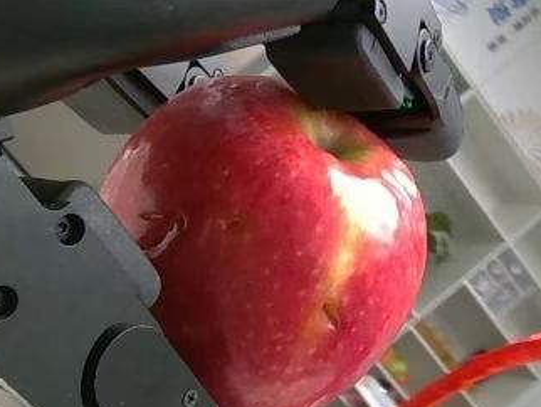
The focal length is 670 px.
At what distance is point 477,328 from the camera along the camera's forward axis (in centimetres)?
383.3

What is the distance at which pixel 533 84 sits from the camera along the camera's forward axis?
3.448 m

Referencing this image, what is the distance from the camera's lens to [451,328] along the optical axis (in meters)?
3.828

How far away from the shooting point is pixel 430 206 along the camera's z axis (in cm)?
381.3

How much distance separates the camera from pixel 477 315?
382.2 centimetres

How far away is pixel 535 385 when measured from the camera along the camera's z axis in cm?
373.8

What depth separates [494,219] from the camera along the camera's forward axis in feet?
11.832

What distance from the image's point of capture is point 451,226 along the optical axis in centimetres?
382.5

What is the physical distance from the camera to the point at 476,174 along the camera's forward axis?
374.1cm
